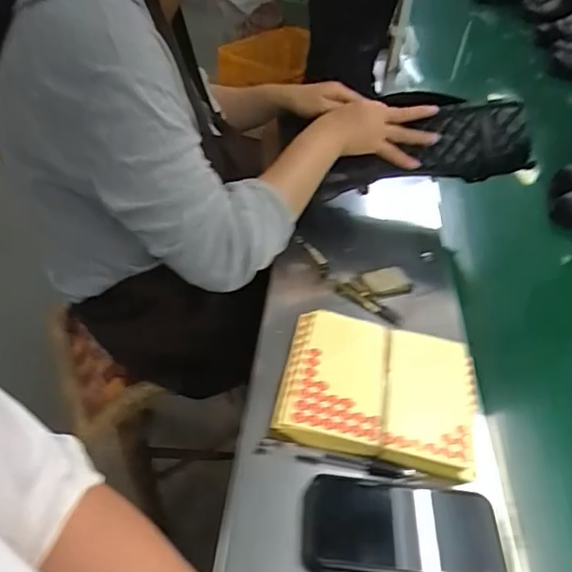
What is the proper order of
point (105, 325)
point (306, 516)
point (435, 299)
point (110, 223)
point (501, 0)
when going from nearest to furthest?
point (306, 516), point (110, 223), point (105, 325), point (435, 299), point (501, 0)

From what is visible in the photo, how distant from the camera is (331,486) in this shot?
18.31 inches

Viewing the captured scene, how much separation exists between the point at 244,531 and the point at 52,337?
65.4 centimetres

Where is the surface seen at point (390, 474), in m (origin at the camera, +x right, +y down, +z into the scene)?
(0.097, 0.175, 0.490)

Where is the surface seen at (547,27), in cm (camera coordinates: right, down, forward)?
(90.6, -89.8, 183.4)

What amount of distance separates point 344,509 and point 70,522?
218mm

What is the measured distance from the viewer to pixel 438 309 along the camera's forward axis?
917 mm

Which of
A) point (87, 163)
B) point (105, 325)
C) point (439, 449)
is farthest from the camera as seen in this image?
point (105, 325)

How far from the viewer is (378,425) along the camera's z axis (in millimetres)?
503

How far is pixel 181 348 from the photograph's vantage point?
779mm

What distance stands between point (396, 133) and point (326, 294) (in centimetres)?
25.3

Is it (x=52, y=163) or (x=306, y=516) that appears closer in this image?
(x=306, y=516)

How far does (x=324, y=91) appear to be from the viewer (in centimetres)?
79.0

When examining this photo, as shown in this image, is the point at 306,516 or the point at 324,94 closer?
the point at 306,516

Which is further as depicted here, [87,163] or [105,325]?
[105,325]

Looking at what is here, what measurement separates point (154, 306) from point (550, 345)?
809mm

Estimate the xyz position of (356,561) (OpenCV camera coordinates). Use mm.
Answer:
(57, 220, 422)

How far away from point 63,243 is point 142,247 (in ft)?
0.34

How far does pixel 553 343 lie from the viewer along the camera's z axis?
3.555ft

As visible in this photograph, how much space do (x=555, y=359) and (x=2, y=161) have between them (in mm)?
1052

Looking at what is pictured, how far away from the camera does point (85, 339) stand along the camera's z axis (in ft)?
3.19

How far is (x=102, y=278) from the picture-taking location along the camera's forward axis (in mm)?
720

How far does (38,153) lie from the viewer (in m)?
0.60
